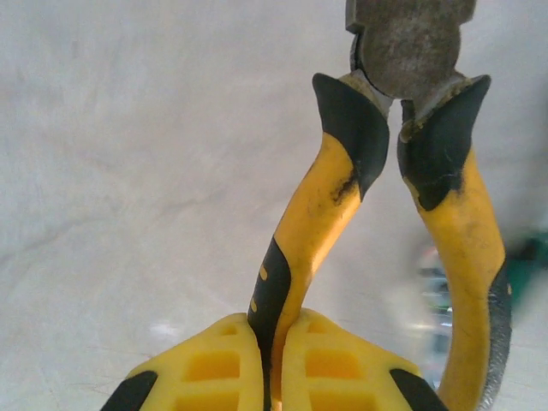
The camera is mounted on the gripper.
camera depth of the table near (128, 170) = 6.5 inches
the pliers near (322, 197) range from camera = 2.7 inches
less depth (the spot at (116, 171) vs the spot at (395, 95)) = the spot at (395, 95)
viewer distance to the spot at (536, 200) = 6.9 inches
